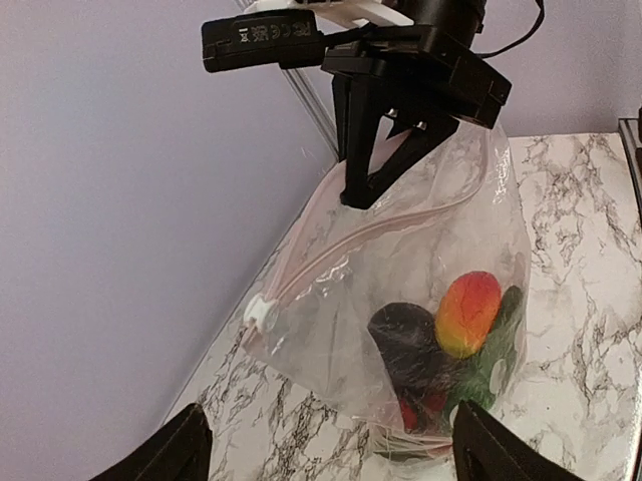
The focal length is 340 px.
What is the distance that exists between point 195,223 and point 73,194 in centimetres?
25.1

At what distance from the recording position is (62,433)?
41.9 centimetres

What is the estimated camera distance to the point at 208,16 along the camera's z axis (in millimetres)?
616

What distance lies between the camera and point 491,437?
67 mm

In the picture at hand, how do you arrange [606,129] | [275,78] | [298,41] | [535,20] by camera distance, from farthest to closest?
[275,78] > [606,129] > [535,20] > [298,41]

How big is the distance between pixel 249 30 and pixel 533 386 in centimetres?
40.4

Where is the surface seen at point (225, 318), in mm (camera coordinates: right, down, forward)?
(-219, 152, 695)

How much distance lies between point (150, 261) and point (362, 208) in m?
0.521

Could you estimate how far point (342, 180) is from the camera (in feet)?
0.608

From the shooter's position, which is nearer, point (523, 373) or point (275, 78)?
point (523, 373)

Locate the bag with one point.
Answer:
(401, 251)

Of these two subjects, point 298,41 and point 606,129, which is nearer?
point 298,41

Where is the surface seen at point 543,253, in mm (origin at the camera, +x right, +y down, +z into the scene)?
(306, 8, 413)

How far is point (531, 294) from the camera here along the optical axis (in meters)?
0.385

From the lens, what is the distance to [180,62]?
1.920 feet

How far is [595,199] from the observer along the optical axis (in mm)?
412

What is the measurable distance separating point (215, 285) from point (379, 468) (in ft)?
1.596

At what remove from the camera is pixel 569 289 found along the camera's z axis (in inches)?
14.03
